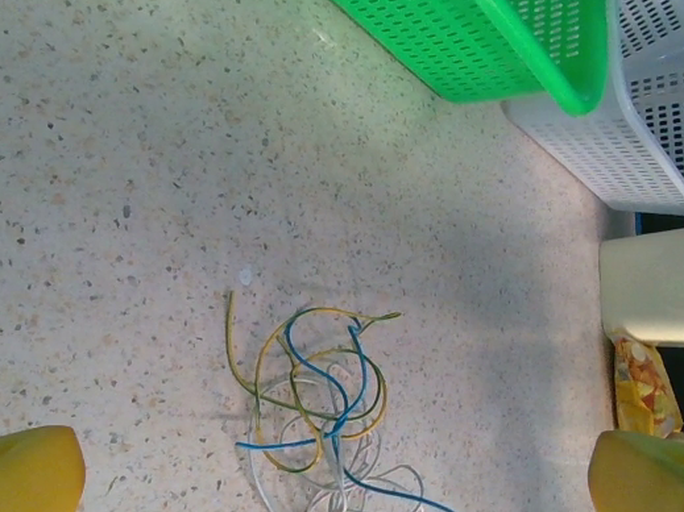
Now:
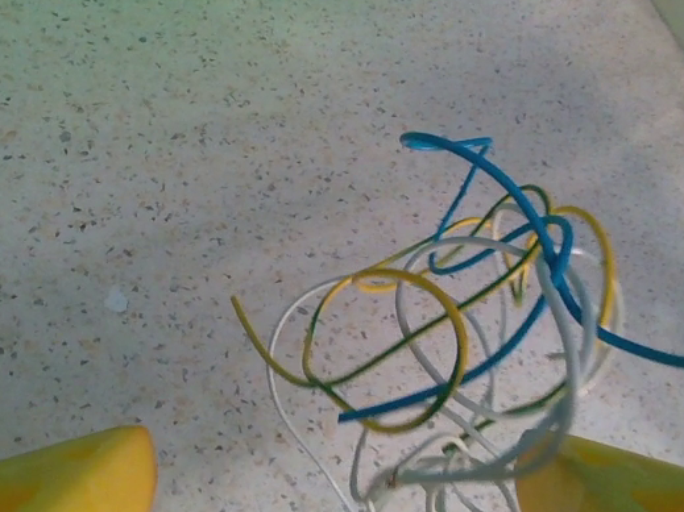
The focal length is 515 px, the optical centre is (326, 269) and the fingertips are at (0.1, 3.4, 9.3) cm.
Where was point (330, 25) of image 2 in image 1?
[433, 160]
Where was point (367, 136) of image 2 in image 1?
[421, 250]
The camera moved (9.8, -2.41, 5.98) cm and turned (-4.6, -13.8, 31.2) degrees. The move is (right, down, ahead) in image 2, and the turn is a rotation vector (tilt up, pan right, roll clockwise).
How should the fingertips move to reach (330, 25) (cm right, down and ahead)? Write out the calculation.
In image 1: (433, 160)
Lens distortion: small
Without the rotation = (433, 160) rotated by (4.6, 13.8, -31.2) degrees = (476, 30)
Parallax in x = 476 − 330 = 146 px
Pixels from centre = 476 − 326 = 150 px
Depth = (focal length × move right − pixels from centre × move ahead) ÷ parallax = (515 × 9.8 − 150 × 5.98) ÷ 146 = (5047 − 897) ÷ 146 = 4150 ÷ 146 = 28.4 cm
Right of the camera = (x − centre x) × depth ÷ focal length = (330 − 326) × 28.4 ÷ 515 = 0.2 cm
Down from the camera = (y − centre y) × depth ÷ focal length = (25 − 269) × 28.4 ÷ 515 = -13.5 cm
Offset = (right, down, depth) − fingertips = (0.2, -13.5, 28.4) − (0.1, 3.4, 9.3) = (0.1, -16.9, 19.1) cm
Is that point where the fingertips would close? no
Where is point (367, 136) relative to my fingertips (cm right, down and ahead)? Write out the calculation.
In image 1: (421, 250)
Lens distortion: small
Without the rotation = (421, 250) rotated by (4.6, 13.8, -31.2) degrees = (515, 122)
Parallax in x = 515 − 367 = 148 px
Pixels from centre = 515 − 326 = 189 px
Depth = (focal length × move right − pixels from centre × move ahead) ÷ parallax = (515 × 9.8 − 189 × 5.98) ÷ 148 = (5047 − 1130.22) ÷ 148 = 3916.78 ÷ 148 = 26.5 cm
Right of the camera = (x − centre x) × depth ÷ focal length = (367 − 326) × 26.5 ÷ 515 = 2.1 cm
Down from the camera = (y − centre y) × depth ÷ focal length = (136 − 269) × 26.5 ÷ 515 = -6.8 cm
Offset = (right, down, depth) − fingertips = (2.1, -6.8, 26.5) − (0.1, 3.4, 9.3) = (2.0, -10.2, 17.2) cm
Is that point where the fingertips would close? no
